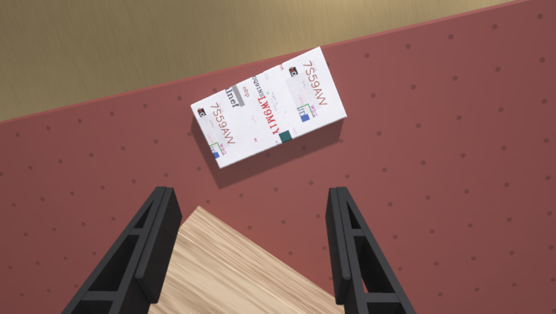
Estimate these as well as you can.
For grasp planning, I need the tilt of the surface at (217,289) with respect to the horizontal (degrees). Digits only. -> 0
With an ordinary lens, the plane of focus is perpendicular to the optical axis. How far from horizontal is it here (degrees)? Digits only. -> 14
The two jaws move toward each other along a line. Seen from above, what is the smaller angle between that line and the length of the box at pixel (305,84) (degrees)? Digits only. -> 23
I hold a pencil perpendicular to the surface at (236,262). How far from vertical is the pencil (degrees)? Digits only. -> 90
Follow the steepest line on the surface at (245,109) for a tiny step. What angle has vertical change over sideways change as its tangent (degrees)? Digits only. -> 0
